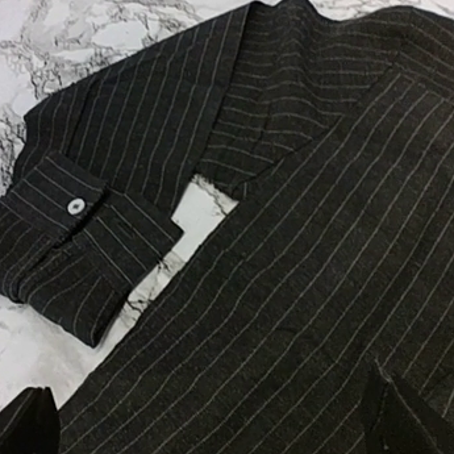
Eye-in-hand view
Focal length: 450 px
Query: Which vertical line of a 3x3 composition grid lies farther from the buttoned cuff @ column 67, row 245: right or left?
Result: right
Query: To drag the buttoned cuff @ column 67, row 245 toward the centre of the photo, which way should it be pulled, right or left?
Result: right
